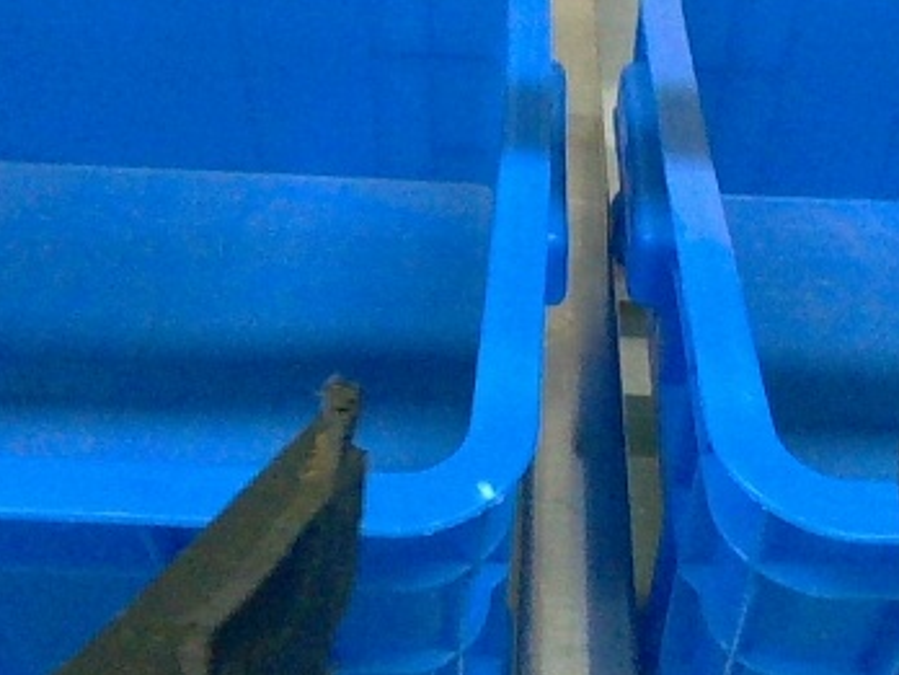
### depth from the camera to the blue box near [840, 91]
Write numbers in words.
fifty-one centimetres

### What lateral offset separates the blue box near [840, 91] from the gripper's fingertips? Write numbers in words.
thirteen centimetres right

